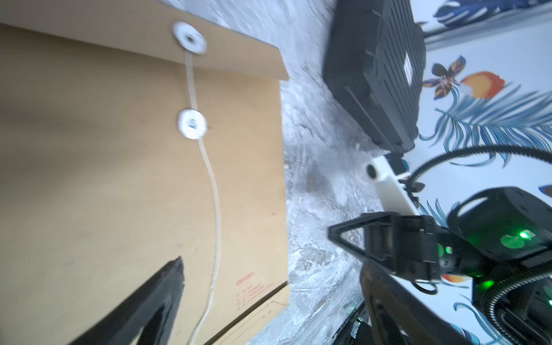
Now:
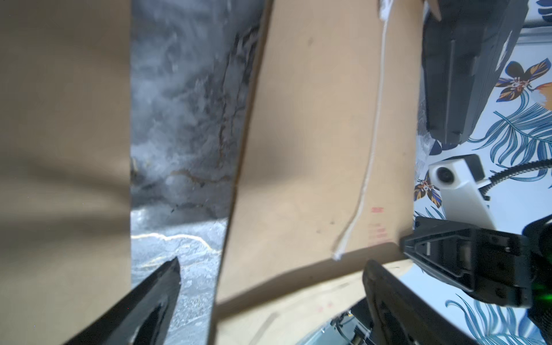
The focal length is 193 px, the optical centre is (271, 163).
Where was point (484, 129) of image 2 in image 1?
[431, 127]
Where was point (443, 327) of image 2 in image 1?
on the gripper
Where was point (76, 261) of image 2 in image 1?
out of view
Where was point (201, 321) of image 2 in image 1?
out of view
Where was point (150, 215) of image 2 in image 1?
out of view
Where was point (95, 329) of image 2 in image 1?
on the gripper
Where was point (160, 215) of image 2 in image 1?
out of view
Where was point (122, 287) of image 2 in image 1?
out of view
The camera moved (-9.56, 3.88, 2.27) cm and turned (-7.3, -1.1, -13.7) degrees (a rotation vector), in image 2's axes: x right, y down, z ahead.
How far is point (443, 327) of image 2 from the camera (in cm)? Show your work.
In image 1: it moves with the camera, so can't triangulate
Depth by eye ≈ 5.7 cm
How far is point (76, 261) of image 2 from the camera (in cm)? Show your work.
In image 1: out of view, so can't triangulate
Depth by eye ≈ 9.8 cm
